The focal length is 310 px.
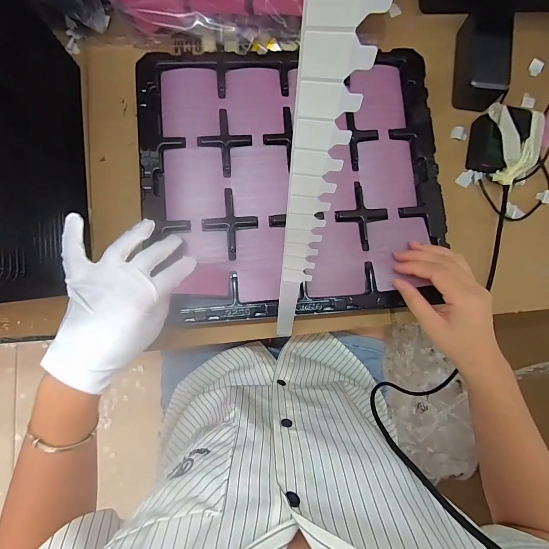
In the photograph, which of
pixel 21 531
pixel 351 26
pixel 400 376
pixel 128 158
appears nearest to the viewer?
pixel 351 26

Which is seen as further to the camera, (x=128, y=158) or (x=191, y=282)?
(x=128, y=158)

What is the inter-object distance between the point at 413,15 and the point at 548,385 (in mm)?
834

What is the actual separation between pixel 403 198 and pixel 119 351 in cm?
36.9

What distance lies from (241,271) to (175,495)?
0.220 metres

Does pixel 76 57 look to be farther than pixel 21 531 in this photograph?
Yes

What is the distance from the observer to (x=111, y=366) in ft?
0.939

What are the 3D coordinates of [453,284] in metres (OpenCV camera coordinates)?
(0.182, 0.010, 0.310)

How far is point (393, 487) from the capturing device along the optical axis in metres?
0.240

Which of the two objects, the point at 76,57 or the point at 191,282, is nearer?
the point at 191,282

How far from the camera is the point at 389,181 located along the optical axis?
397 millimetres

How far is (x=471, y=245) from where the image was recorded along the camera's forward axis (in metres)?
0.473

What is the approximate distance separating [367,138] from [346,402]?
1.086 feet

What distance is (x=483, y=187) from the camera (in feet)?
1.437

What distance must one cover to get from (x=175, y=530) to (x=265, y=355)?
0.906 feet

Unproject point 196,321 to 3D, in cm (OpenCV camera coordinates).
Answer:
(-9.1, 5.4, 35.5)

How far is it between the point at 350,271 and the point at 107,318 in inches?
10.58

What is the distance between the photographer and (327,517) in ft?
0.747

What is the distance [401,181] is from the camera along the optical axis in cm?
39.7

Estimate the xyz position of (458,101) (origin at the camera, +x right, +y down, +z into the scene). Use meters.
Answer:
(0.267, -0.251, 0.446)

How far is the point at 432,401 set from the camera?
36.26 inches

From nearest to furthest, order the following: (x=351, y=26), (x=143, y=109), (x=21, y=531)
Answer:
(x=351, y=26), (x=21, y=531), (x=143, y=109)

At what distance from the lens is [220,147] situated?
15.06 inches
